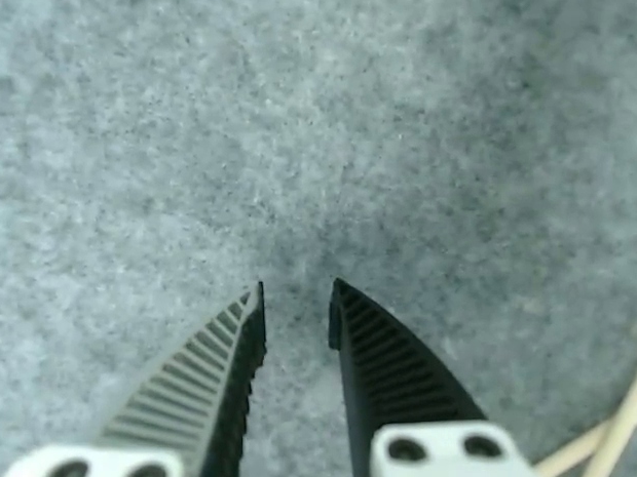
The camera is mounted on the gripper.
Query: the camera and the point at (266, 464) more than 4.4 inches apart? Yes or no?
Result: Yes.
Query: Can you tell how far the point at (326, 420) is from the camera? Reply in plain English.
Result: Its depth is about 5.6 inches.
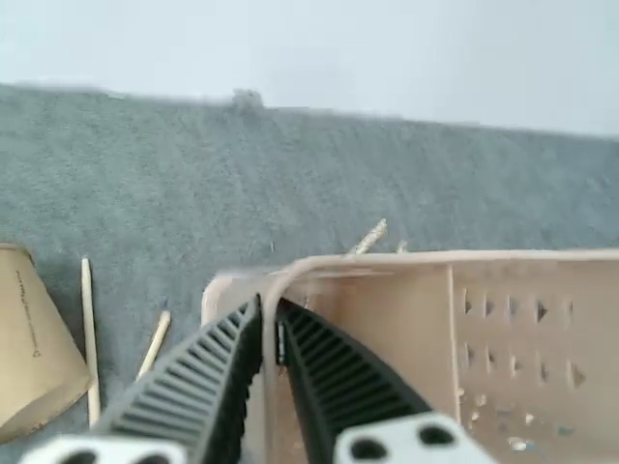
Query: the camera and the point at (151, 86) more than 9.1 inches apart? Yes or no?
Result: Yes.
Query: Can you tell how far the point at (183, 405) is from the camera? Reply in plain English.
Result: Its depth is about 3.3 inches.
